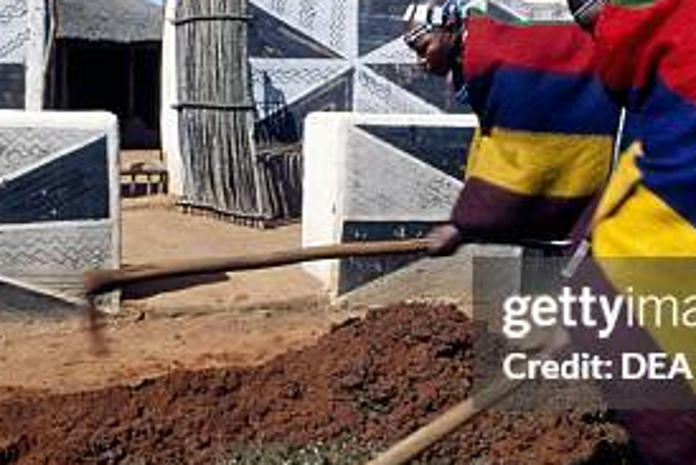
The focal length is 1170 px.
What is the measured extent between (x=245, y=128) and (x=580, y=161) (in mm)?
5586

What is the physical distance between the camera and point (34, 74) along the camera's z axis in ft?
30.6

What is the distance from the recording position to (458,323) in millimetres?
4703

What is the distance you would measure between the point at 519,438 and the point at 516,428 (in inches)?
2.6

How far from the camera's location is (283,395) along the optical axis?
4226 mm

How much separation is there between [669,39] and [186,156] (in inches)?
287

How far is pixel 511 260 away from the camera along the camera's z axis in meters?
5.92

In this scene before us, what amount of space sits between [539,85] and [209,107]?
19.5 feet

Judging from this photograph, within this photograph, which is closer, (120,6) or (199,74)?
(199,74)

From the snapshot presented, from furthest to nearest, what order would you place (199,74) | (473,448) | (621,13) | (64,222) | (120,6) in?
(120,6) > (199,74) > (64,222) > (473,448) > (621,13)

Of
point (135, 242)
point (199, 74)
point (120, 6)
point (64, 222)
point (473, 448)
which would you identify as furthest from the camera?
point (120, 6)

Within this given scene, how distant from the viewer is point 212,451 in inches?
149

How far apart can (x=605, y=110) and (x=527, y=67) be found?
301mm

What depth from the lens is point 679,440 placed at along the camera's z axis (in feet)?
9.91

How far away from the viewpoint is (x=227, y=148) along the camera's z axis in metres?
9.26

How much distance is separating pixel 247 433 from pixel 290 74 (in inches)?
250

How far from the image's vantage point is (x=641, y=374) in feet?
10.0

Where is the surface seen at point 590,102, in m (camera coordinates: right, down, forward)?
(0.79, -0.42, 3.81)

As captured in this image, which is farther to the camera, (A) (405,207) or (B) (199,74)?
(B) (199,74)

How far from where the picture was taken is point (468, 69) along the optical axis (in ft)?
13.4

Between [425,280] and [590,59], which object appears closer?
[590,59]

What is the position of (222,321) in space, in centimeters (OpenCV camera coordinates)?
(-63, 44, 593)

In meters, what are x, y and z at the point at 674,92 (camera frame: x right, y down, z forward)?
(0.83, -0.36, 2.98)
